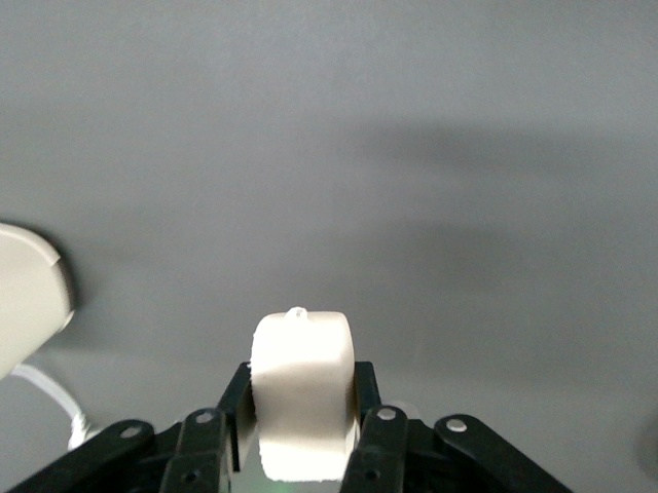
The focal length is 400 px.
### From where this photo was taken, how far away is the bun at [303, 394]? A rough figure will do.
Roughly 14 centimeters

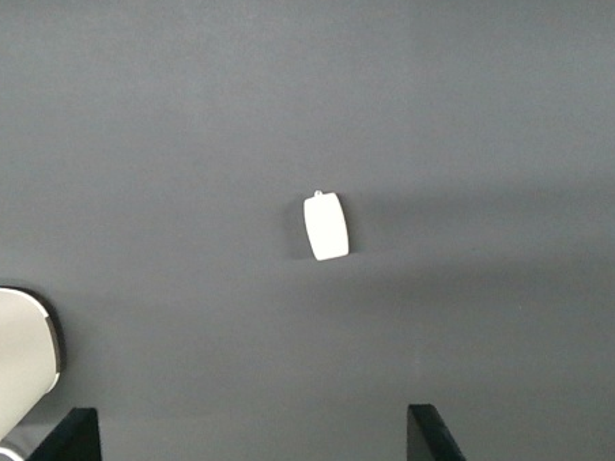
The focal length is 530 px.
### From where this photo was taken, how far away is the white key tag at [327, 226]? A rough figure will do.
Roughly 51 centimeters

